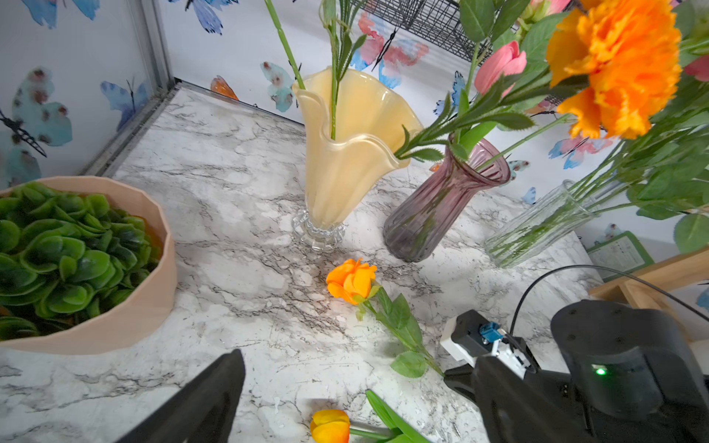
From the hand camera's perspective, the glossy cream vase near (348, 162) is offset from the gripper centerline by 29 millimetres up.
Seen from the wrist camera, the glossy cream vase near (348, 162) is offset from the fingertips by 9 millimetres left.
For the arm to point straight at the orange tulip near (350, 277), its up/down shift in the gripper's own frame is 114 millimetres down.
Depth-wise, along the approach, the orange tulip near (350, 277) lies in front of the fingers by 196 millimetres.
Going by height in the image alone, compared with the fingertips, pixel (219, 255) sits higher.
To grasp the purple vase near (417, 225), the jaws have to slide right.
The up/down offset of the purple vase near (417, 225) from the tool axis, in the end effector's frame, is 93 millimetres down.
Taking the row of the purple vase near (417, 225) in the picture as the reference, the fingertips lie below it.
